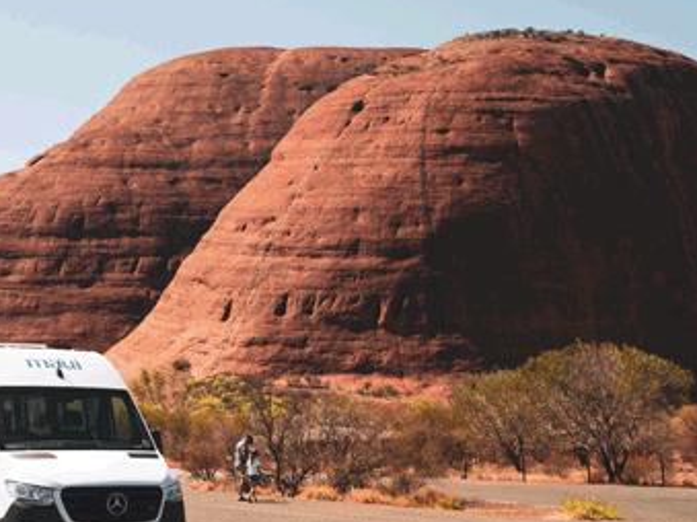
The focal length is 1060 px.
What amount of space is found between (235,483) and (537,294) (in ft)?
136

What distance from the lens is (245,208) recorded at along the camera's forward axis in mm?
78268

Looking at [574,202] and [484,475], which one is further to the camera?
[574,202]

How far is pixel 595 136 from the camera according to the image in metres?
77.0

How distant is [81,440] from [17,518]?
5.01 ft

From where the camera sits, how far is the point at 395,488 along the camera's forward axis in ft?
89.8

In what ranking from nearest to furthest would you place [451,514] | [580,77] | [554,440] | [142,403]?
1. [451,514]
2. [554,440]
3. [142,403]
4. [580,77]

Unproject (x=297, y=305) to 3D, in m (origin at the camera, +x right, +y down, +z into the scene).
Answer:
(-3.36, 2.87, 68.87)

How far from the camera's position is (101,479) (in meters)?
10.8

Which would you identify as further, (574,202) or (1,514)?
(574,202)

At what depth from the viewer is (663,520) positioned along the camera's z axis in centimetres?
2261

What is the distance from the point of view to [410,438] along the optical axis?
34.2m

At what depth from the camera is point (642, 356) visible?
1624 inches

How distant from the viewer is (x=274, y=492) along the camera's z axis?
29.1 metres

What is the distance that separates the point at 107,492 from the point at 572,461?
35380 millimetres

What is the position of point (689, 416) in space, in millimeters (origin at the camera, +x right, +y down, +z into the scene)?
(15809, 7261, 52021)

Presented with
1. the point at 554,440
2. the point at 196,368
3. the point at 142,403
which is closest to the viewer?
the point at 554,440

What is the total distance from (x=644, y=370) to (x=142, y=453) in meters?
31.6

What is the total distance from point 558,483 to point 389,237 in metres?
34.5

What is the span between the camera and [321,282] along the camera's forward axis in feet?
228

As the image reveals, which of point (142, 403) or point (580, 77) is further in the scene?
point (580, 77)

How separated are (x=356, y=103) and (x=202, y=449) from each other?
50.3 meters

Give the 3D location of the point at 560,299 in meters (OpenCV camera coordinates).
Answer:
(13.54, 2.46, 70.83)
